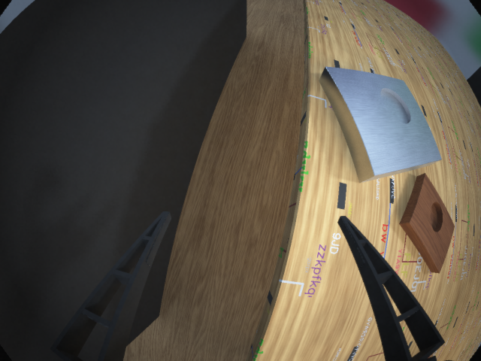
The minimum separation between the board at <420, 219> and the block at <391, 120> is 0.9 cm.
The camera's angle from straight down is 15°.
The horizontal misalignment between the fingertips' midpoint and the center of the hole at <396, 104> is 21.5 cm.
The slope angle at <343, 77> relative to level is 0°.
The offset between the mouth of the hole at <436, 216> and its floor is 1.0 cm.
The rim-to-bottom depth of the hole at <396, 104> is 0.6 cm.
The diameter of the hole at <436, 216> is 3.7 cm.
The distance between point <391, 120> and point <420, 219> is 11.2 cm.
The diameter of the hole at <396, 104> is 5.2 cm.
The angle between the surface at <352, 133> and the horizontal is 90°.
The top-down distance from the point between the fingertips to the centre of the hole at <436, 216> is 22.5 cm.
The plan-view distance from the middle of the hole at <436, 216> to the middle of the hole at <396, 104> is 14.4 cm.
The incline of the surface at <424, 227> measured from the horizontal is 0°.
